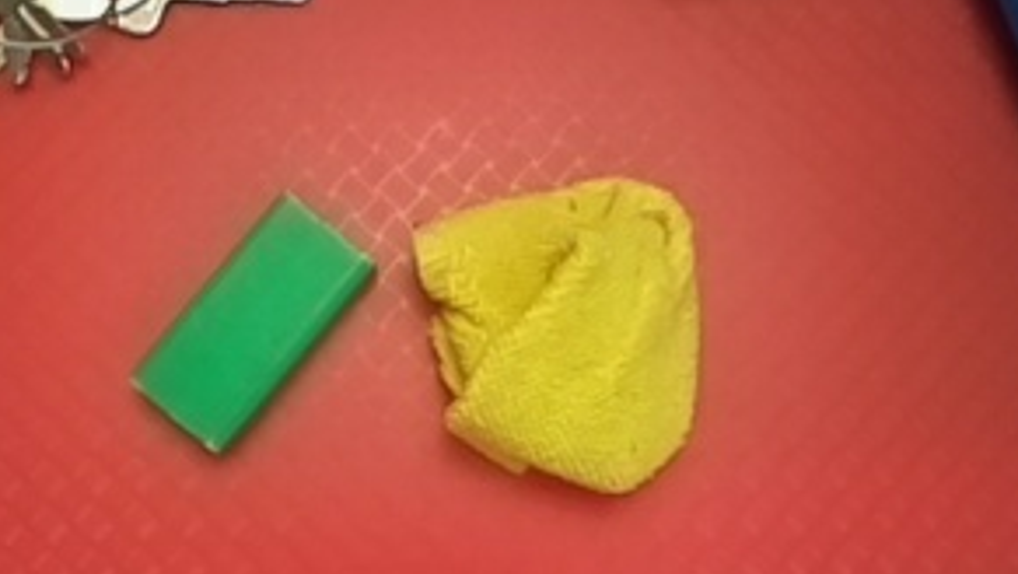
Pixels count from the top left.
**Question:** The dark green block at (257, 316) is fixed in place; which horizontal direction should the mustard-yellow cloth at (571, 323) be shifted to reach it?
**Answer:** left

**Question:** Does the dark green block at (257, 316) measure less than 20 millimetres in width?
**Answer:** no

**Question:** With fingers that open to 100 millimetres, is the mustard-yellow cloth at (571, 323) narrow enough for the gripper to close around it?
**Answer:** yes

